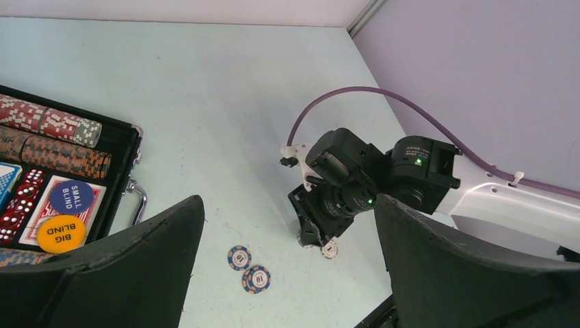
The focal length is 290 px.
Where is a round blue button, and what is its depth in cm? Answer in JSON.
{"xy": [71, 197], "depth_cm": 38.6}
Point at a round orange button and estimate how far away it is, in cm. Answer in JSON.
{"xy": [63, 230], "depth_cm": 36.8}
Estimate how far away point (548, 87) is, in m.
0.625
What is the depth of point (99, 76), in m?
0.497
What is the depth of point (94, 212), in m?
0.396
